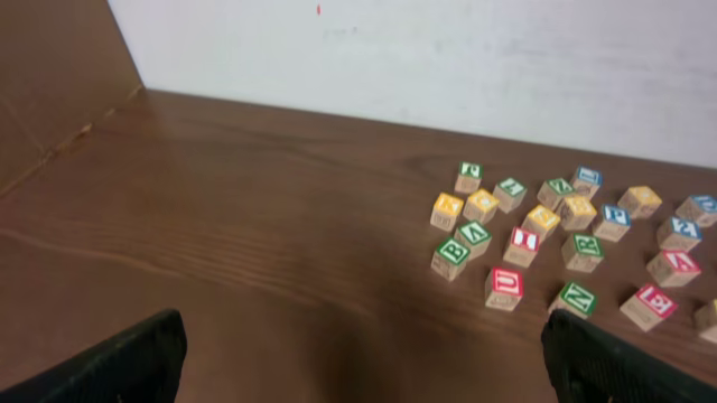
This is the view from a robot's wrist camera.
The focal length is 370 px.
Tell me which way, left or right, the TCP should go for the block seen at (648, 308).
Right
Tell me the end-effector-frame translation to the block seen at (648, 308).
28.4 cm right, 17.9 cm down, 20.3 cm forward
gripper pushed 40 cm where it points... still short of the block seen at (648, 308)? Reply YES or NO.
NO
